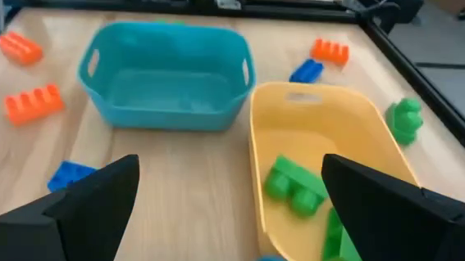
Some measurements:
1. If you rotated this photo by 180 degrees, would the blue block at (71, 171) be the lower of the two, compared with the green block at (403, 119)?
no
2. Which way should a wrist camera swing, right or left, to re-center its view from the blue block at (71, 171) to the green block at (403, 119)?
right
3. Which side of the blue block at (71, 171) would I tap, right or left as seen in the image, to move it farther from the green block at (403, 119)?
right
